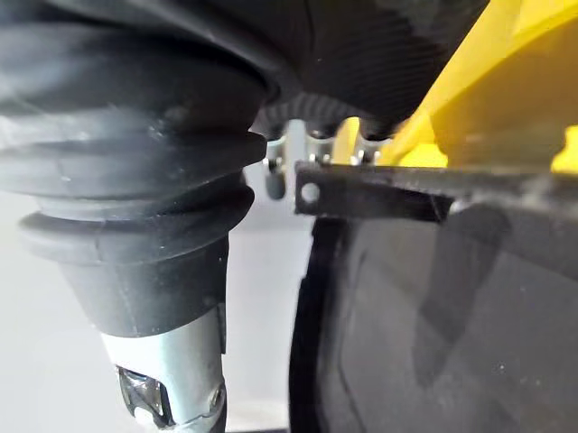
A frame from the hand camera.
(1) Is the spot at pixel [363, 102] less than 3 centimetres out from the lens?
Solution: No.
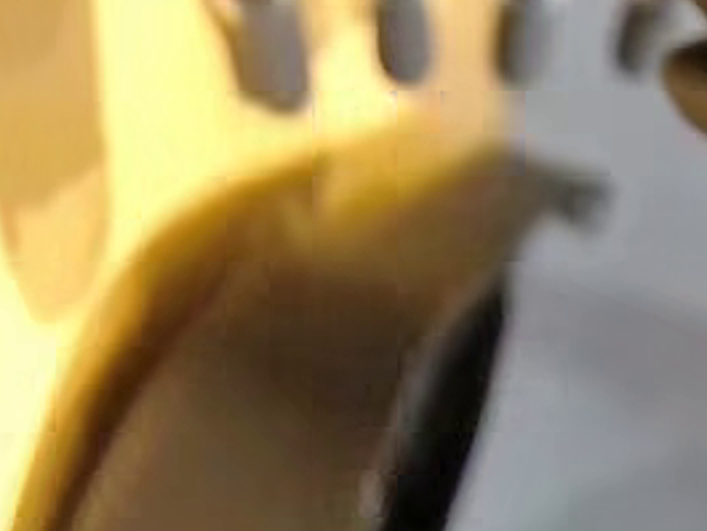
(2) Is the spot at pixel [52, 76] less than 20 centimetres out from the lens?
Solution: Yes.
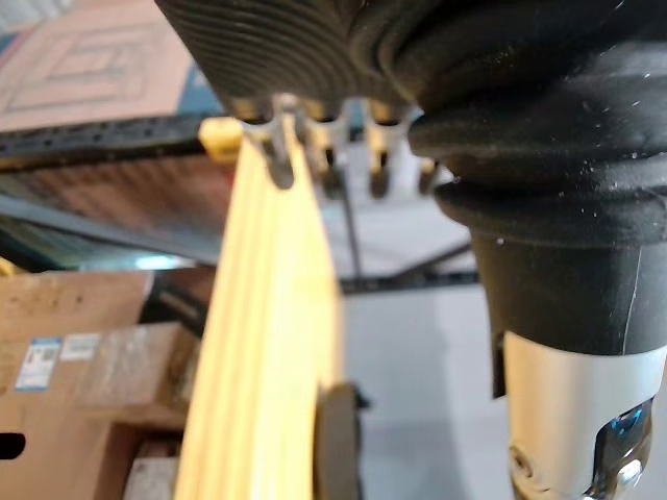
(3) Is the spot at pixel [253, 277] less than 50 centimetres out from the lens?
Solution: Yes.
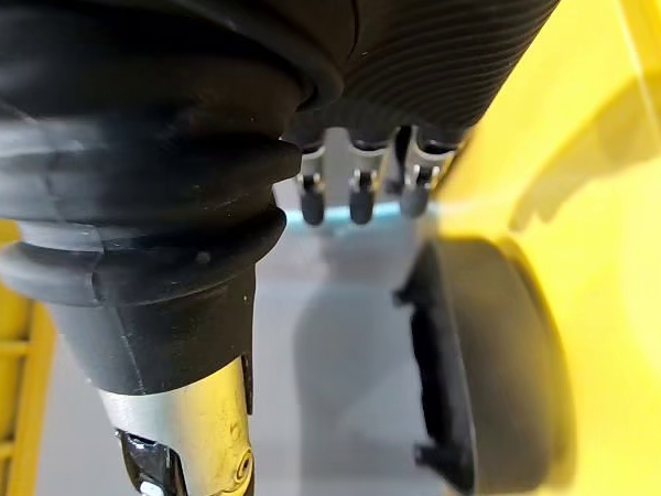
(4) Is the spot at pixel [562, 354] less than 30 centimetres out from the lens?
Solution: Yes.
